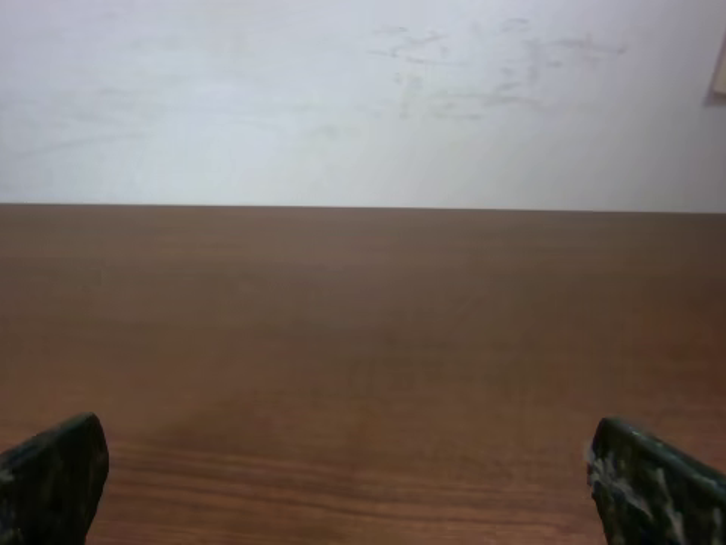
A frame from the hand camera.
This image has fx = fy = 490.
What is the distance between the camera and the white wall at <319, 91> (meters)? 0.563 m.
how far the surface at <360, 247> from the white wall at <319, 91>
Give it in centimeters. 18.9 cm.
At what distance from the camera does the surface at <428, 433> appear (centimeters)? 31.5 cm.
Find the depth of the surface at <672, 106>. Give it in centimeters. 54.7 cm.
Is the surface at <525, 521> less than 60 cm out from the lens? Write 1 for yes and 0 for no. 1
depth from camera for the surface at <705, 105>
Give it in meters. 0.544 m.
